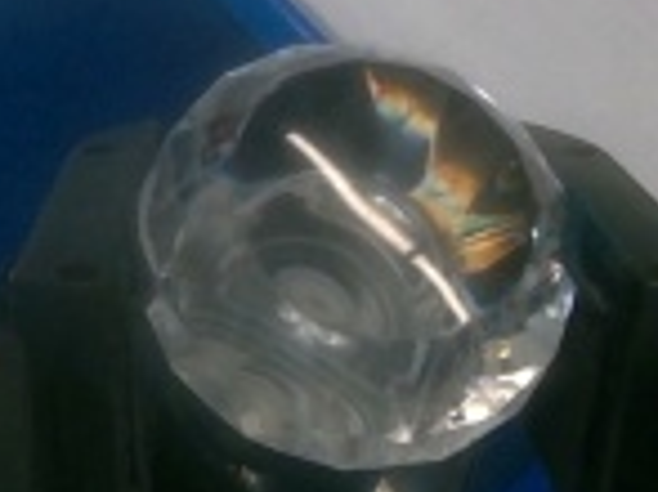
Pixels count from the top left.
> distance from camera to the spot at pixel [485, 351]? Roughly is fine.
Somewhere near 0.09m.
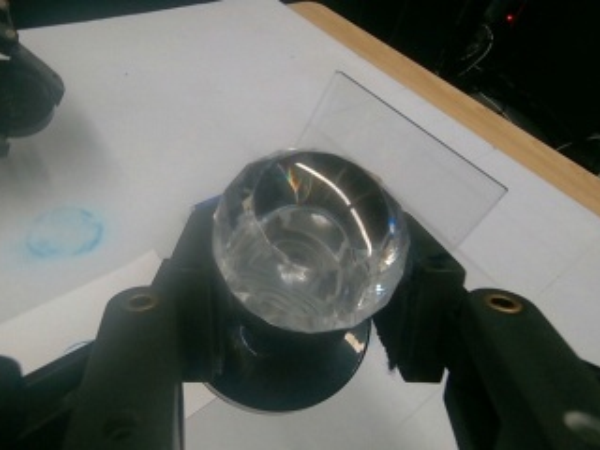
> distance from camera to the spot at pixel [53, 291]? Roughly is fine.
Somewhere near 0.23m.
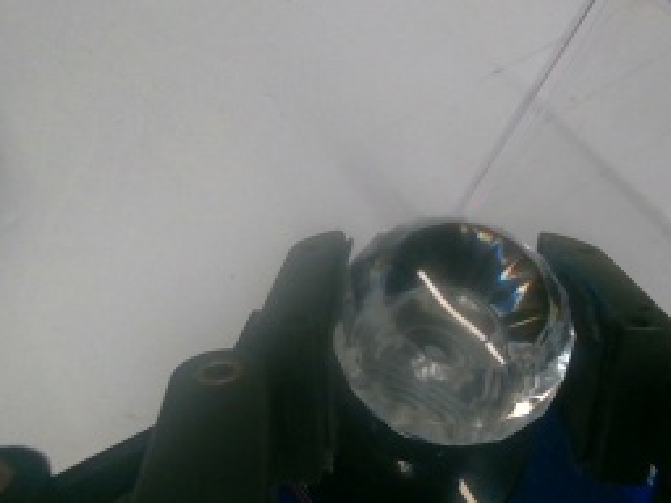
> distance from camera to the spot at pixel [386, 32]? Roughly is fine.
Somewhere near 0.23m.
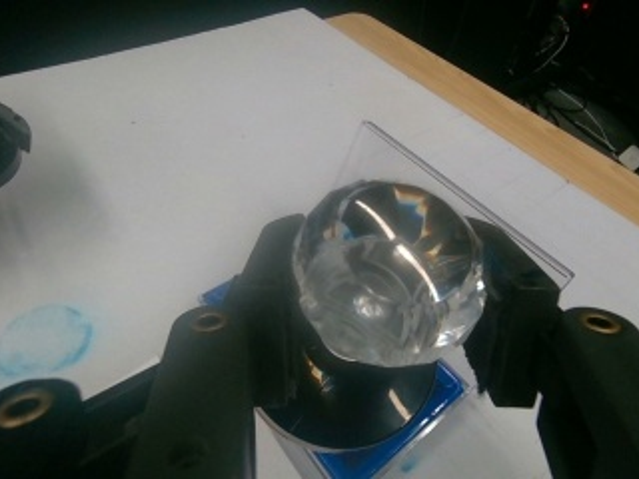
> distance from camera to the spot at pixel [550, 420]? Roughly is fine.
Somewhere near 0.07m.
